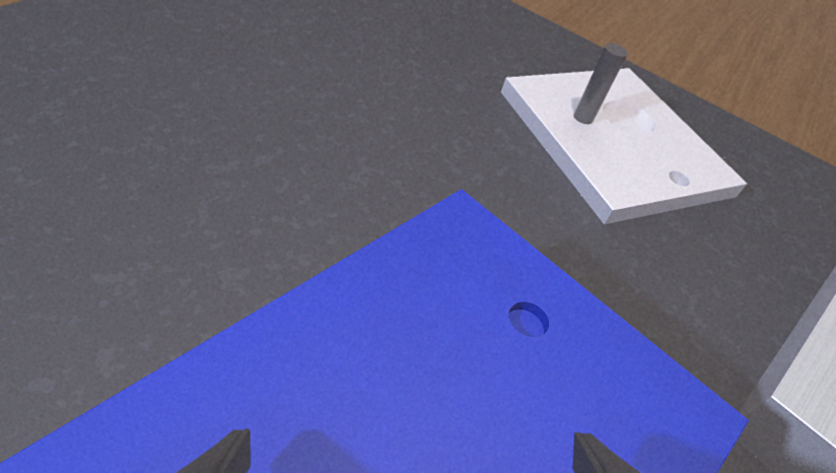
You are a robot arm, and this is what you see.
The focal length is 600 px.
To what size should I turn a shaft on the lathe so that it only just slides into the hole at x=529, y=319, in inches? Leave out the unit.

0.5

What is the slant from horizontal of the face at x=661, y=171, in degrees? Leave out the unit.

0

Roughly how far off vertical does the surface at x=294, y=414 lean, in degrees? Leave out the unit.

90

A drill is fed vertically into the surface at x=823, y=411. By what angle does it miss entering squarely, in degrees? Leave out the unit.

0

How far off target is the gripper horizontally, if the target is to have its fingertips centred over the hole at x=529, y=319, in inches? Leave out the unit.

2.5

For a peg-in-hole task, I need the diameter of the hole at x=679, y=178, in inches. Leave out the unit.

0.5

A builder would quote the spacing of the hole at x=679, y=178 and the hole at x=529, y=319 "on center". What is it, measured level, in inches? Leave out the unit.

7.5

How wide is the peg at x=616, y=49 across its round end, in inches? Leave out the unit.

0.5

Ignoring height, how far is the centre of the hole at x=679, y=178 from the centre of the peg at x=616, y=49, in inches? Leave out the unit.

2.5

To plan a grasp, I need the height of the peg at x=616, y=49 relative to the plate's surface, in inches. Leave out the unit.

1.8

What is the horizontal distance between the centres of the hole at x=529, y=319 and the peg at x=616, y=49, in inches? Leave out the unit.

7.9

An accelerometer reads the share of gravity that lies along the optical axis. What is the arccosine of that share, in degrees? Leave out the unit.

44

